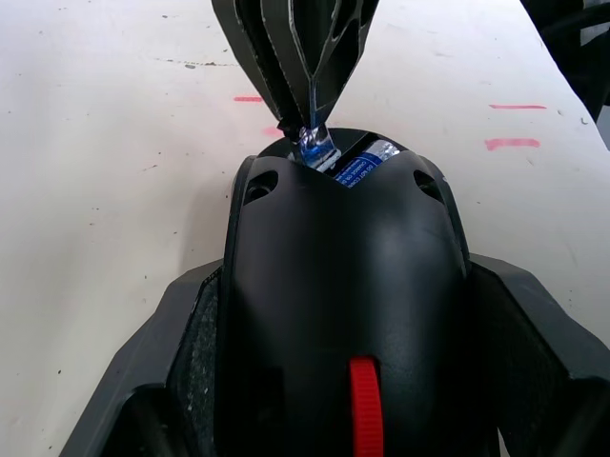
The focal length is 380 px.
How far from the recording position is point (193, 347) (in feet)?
0.214

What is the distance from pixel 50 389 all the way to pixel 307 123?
90 mm

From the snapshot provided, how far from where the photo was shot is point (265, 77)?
3.12 inches

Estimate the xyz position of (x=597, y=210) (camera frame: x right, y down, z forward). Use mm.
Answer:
(98, -6, 124)

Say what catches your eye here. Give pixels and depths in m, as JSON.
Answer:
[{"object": "receiver", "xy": [316, 147], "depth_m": 0.102}]

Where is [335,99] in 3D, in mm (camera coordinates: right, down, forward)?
(8, -33, 95)

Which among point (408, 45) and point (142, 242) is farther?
point (408, 45)

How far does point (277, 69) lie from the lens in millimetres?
80

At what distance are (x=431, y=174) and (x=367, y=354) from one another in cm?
5.5

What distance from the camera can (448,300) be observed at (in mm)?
80

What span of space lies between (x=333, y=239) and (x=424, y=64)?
119mm

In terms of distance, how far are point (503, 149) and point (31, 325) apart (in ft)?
0.527

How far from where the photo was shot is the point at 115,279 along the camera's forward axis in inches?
4.08

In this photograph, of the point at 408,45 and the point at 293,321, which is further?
the point at 408,45

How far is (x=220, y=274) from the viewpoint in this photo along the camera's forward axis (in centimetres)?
8.7

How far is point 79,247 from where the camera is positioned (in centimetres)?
10.8

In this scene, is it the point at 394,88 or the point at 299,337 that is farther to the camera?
the point at 394,88

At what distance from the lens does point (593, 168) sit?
135 millimetres
